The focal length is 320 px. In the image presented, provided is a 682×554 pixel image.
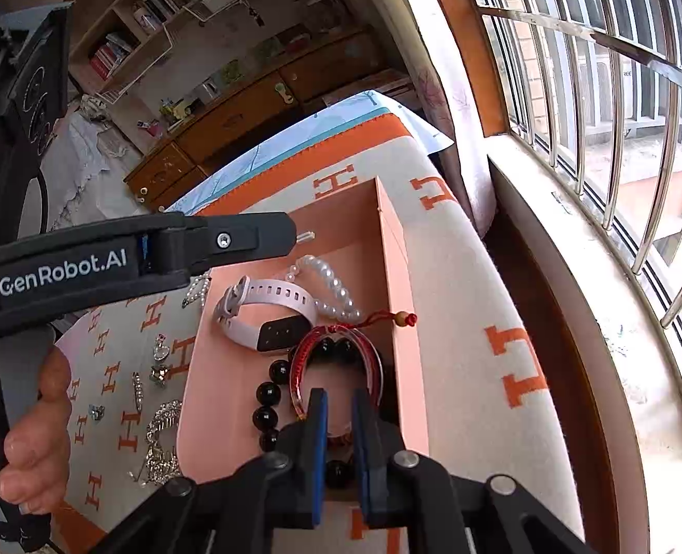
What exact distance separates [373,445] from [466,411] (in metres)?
0.076

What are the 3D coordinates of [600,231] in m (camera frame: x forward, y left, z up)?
(0.483, -0.526, 0.111)

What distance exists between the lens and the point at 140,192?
1194 mm

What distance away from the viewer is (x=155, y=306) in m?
0.347

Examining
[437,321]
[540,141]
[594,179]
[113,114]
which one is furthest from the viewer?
[113,114]

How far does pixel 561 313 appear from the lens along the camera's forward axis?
0.663 m

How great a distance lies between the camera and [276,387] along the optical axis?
177mm

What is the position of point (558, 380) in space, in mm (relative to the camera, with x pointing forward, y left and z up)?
(613, -539, -237)

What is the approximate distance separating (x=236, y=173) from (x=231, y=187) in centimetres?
4.7

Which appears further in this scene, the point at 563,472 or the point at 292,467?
the point at 563,472

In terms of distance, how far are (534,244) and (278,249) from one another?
30.10 inches

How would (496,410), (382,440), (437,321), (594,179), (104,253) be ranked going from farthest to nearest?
(594,179), (437,321), (496,410), (382,440), (104,253)

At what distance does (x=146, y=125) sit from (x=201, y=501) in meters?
1.780

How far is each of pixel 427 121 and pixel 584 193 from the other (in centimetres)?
43.7

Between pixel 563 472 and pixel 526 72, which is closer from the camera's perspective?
pixel 563 472

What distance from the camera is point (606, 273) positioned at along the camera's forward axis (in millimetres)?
441

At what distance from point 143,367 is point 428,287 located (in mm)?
296

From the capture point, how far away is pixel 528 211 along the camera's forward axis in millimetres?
640

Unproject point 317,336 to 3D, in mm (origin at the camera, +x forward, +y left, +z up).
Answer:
(167, 12, -32)

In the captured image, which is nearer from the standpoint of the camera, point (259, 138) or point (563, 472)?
point (563, 472)

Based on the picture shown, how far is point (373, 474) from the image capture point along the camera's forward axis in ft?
0.217

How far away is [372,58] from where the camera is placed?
890 millimetres

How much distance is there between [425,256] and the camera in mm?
200
